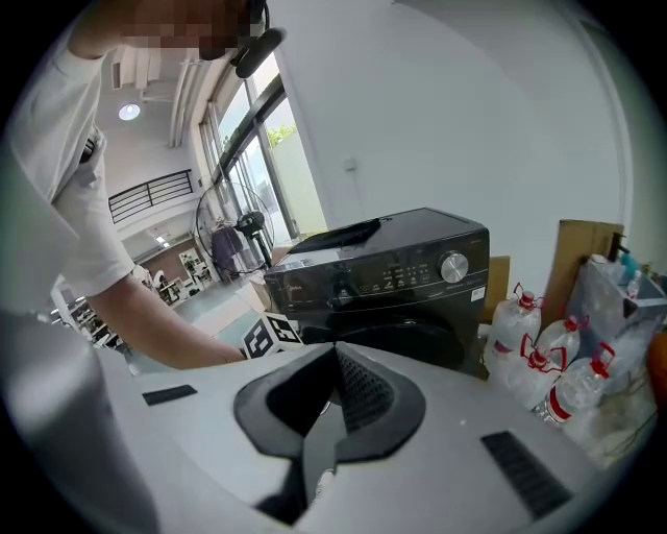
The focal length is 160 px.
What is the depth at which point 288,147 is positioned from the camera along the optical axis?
1621 mm

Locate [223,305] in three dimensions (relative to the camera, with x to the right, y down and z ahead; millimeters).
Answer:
(-2071, 747, 2484)

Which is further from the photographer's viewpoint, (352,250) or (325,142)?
(325,142)

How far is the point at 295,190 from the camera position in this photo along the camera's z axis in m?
1.88

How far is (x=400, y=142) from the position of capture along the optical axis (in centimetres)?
79.1

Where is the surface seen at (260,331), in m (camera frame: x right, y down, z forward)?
(-0.115, 0.100, 0.212)

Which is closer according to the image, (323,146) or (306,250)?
(306,250)

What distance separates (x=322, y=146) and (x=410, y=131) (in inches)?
26.65

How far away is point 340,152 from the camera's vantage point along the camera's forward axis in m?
1.04

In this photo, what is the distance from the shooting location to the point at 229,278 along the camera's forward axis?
367.8 centimetres

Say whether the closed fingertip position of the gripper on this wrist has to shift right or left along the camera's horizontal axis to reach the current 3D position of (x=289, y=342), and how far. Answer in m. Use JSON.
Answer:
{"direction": "left", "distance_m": 0.063}

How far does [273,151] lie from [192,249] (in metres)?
4.71

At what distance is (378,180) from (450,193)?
1.541ft

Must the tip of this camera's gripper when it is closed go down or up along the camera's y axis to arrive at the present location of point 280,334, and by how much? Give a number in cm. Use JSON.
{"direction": "down", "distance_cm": 5.0}

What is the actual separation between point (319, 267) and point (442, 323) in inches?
13.56

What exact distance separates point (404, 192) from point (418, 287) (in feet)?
2.76

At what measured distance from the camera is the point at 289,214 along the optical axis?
2.14 m

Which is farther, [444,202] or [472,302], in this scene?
[444,202]

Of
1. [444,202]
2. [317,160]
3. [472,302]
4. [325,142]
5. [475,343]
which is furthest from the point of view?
[317,160]

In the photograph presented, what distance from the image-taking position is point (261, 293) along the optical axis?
1.73 m

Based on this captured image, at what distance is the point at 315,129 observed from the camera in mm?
1047

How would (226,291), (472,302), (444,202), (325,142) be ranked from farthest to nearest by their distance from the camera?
(226,291) → (325,142) → (444,202) → (472,302)

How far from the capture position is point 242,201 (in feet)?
8.95

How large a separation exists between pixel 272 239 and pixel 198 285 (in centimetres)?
406.2

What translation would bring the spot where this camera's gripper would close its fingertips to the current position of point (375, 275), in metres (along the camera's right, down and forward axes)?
(0.092, -0.028, 0.231)

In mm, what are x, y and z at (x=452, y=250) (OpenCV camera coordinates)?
(239, -28, 283)

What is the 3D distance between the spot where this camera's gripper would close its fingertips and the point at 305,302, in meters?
0.33
